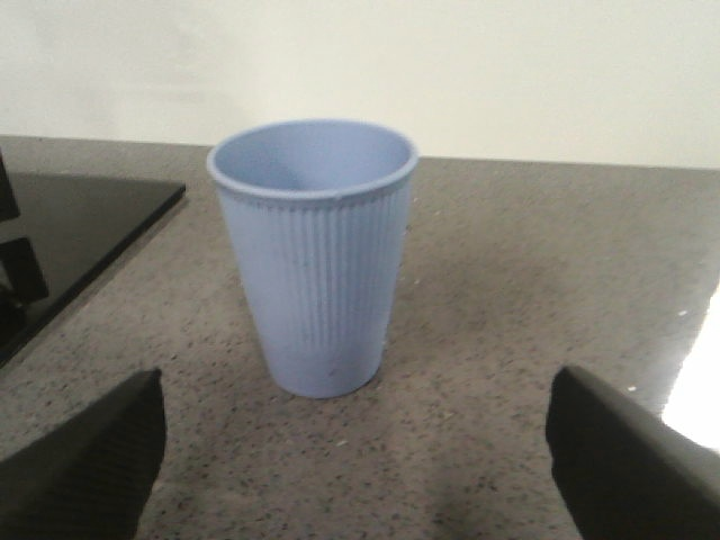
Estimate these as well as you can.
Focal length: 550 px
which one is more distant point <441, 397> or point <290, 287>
Point <441, 397>.
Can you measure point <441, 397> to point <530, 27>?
Around 339 mm.
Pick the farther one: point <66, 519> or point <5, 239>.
Point <5, 239>.
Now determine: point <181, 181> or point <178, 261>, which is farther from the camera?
Point <181, 181>.
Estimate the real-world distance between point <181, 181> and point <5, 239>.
Around 140 mm.
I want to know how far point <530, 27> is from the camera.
Around 455 mm.
